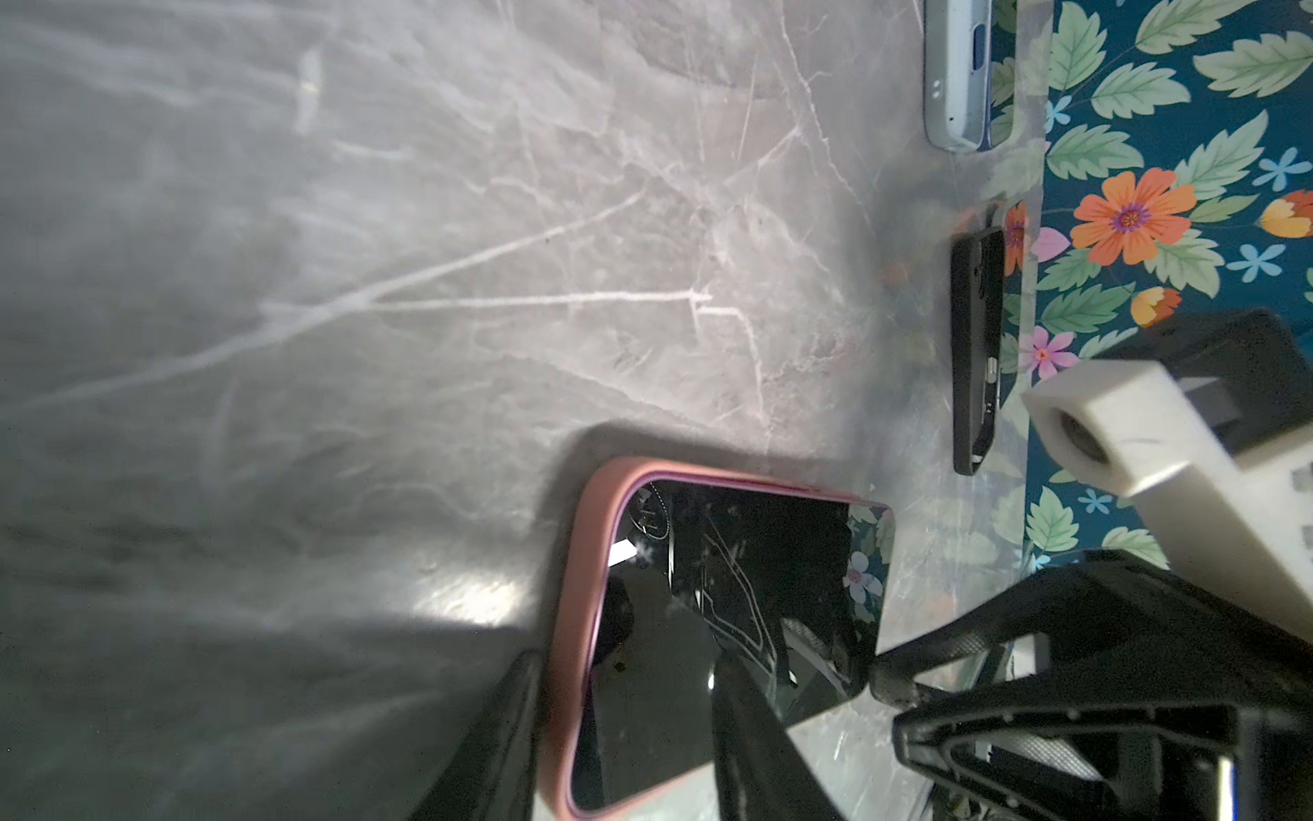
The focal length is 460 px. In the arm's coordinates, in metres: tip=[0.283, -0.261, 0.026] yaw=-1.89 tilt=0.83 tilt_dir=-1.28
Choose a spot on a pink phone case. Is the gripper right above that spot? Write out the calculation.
Pink phone case: at (565, 641)
Where the gripper would land: (613, 672)
Offset right in the image ≈ -0.009 m
Offset up in the image ≈ 0.007 m
Image right, in the arm's axes = (cos(yaw), sin(yaw)) = (cos(-1.89), sin(-1.89)) = (-0.314, -0.949)
Image up, in the arm's axes = (-sin(yaw), cos(yaw)) = (0.949, -0.314)
Move = offset right × image right + offset up × image up = -0.009 × (-0.314, -0.949) + 0.007 × (0.949, -0.314) = (0.009, 0.006) m
Goal = tip + move = (0.283, -0.261) + (0.009, 0.006) = (0.292, -0.255) m
Distance to move = √(0.009² + 0.006²) = 0.011 m
Lined up (within 0.02 m)? 0.011 < 0.02, so yes
